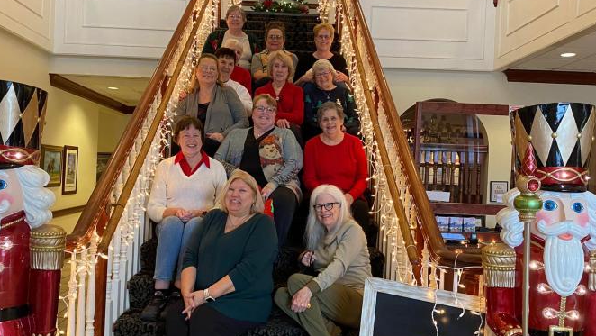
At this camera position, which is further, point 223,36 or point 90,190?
point 90,190

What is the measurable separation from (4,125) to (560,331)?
1773mm

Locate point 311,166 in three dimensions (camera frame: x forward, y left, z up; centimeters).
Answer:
(341, -9, 1)

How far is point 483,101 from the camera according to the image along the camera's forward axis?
21.4 ft

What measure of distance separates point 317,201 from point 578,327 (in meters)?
1.30

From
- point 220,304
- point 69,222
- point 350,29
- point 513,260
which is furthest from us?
point 69,222

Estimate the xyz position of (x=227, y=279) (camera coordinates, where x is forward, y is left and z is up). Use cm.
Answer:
(233, 32, -51)

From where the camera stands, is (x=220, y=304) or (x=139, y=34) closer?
(x=220, y=304)

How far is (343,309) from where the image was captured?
8.04 ft

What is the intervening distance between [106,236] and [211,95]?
1.82m

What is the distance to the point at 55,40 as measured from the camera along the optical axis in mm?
6108

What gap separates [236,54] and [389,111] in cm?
218

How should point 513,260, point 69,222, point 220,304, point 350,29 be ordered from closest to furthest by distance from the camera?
point 513,260 → point 220,304 → point 350,29 → point 69,222

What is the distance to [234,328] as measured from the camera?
2319 mm

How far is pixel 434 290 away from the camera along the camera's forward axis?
72.2 inches

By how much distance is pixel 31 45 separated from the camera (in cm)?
577

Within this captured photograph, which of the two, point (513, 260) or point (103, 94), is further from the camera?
point (103, 94)

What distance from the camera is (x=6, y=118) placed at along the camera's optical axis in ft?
5.02

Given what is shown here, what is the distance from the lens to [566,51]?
5588mm

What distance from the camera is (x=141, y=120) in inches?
112

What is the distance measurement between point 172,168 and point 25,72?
12.3ft

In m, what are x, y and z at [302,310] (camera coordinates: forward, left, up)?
(2.40, -0.02, -0.66)

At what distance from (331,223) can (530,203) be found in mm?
1307
